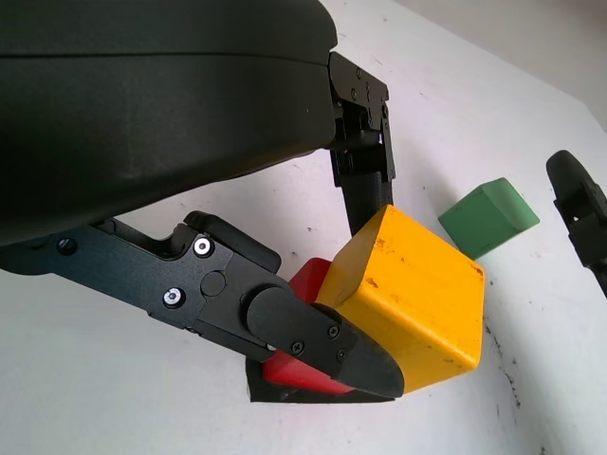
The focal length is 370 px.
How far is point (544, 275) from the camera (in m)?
0.351
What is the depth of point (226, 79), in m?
0.060
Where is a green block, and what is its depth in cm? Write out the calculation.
Pixel: (494, 213)
Endpoints: (470, 193), (505, 242)
Size in the image = sqrt((505 - 470)^2 + (242 - 193)^2) = 60 px
Real size ≈ 4.5 cm
Distance from the camera = focal length * real size / size in the image = 370 * 4.5 / 60 = 27.8 cm
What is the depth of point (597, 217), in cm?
21.7
